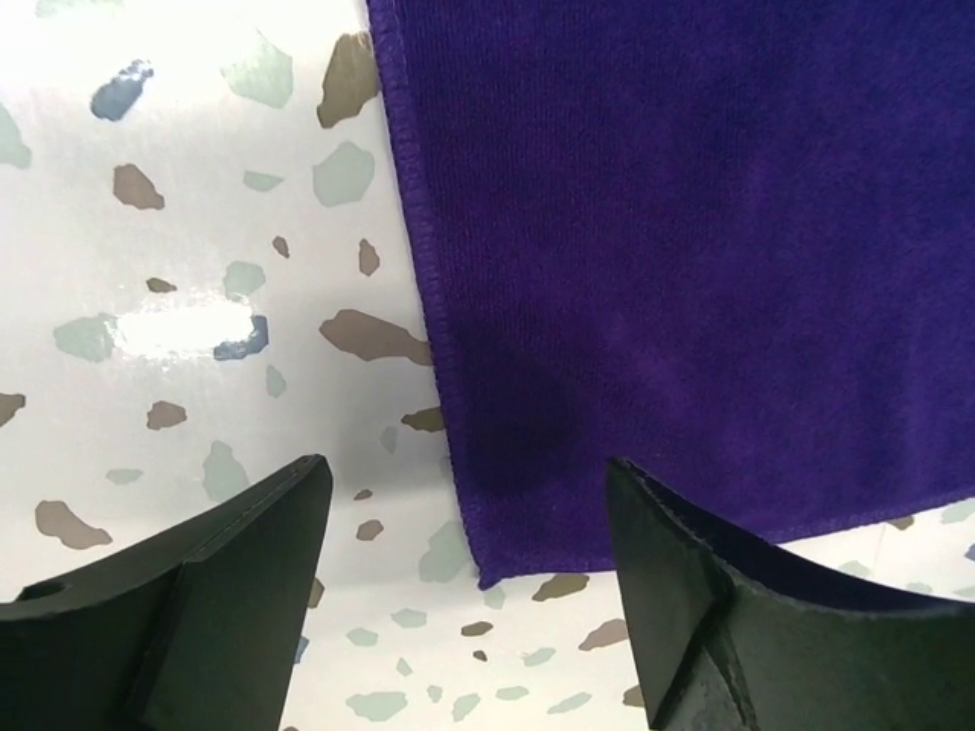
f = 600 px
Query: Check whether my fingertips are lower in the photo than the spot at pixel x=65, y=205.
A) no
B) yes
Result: B)
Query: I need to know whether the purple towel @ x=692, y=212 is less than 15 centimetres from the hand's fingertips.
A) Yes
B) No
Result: A)
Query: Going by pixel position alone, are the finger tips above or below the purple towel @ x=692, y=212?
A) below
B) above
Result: A)
